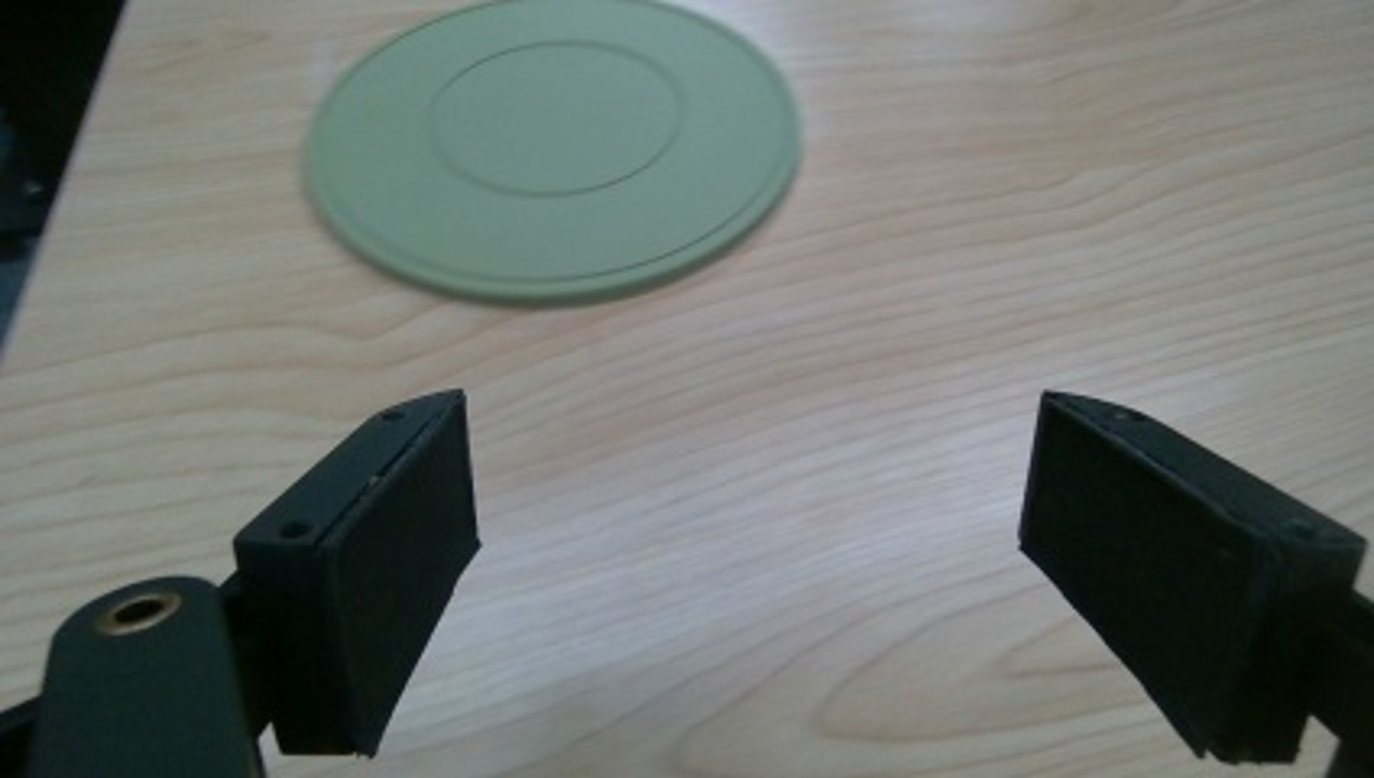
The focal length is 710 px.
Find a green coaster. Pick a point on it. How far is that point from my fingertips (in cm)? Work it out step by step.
Where the fingertips would meet: at (746, 436), depth ≈ 11.4 cm
Green coaster: at (555, 144), depth ≈ 22.2 cm
Forward = object depth - fingertip depth = 22.2 - 11.4 = 10.8 cm
Right of the fingertips ≈ -5.1 cm
Down from the fingertips ≈ -8.5 cm
Distance = √(forward² + right² + down²) = √(10.8² + (-5.1)² + (-8.5)²) = 14.7 cm
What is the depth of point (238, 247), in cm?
20.1
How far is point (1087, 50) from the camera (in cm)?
26.7
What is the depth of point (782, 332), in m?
0.187
